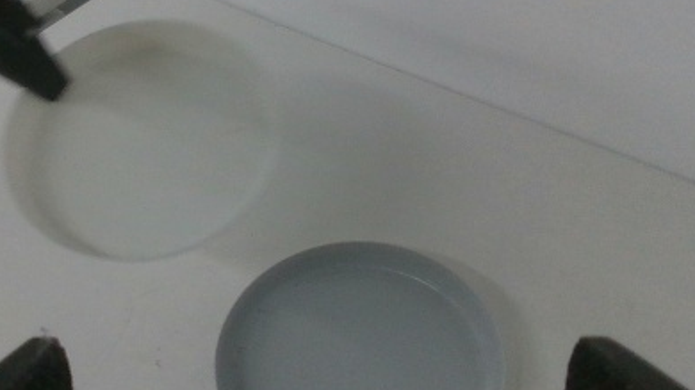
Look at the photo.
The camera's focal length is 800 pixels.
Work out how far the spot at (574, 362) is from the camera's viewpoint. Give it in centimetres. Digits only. 11.7
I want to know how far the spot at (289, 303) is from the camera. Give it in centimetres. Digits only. 57.2
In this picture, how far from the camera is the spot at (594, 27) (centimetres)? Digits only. 62.2
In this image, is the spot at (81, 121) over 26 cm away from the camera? yes
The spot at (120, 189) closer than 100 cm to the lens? yes
